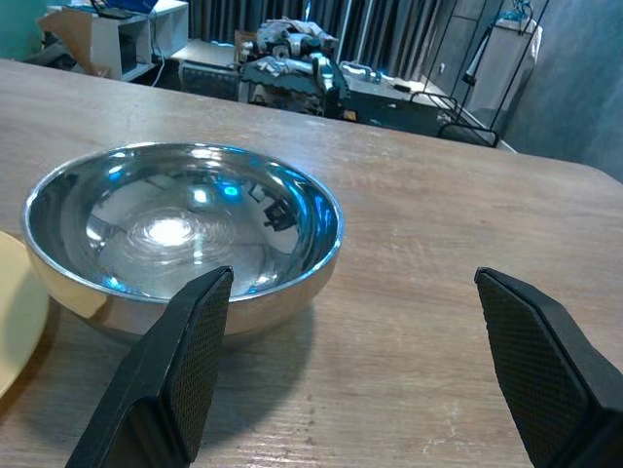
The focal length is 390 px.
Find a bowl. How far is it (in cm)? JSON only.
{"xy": [127, 223], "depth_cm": 23.9}
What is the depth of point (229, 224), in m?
0.26
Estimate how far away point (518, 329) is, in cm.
8.7
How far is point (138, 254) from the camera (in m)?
0.23
